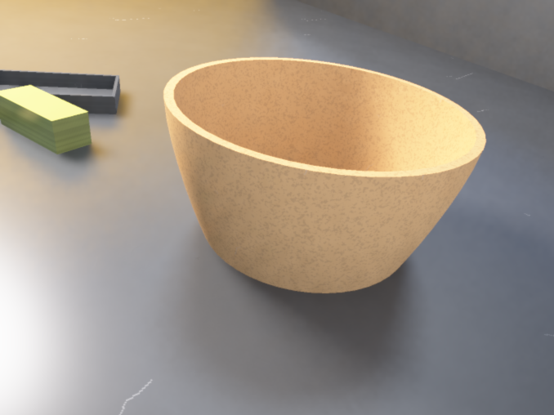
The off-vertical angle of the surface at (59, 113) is 89 degrees.
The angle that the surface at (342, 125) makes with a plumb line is 15 degrees.
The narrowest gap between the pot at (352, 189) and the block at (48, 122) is 0.098 meters.
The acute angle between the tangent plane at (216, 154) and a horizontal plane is 84 degrees.
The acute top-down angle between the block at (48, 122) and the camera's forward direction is 58 degrees.
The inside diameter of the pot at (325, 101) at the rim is 0.153 meters.
